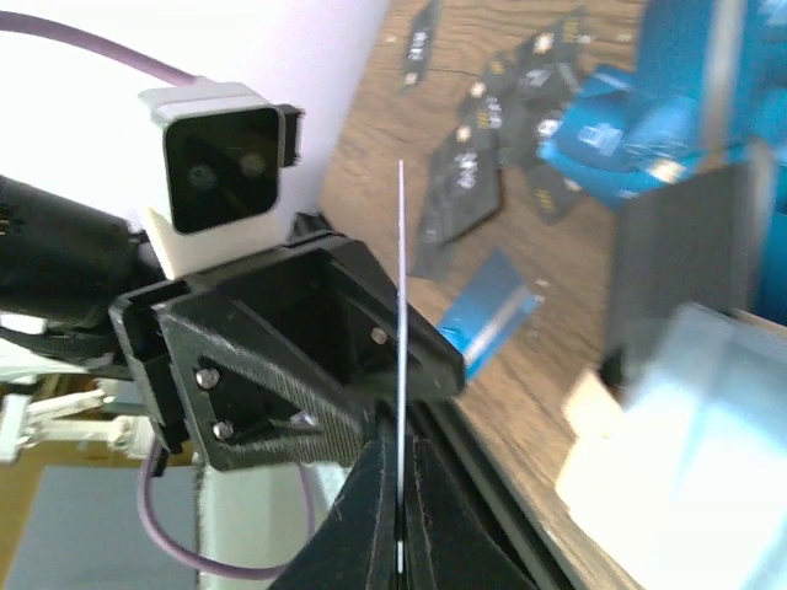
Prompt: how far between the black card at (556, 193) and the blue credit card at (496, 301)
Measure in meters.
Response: 0.07 meters.

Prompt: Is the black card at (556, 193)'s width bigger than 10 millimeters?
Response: Yes.

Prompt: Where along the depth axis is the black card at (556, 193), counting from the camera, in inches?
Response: 10 inches.

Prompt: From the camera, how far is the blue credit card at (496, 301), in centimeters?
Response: 28 centimeters.

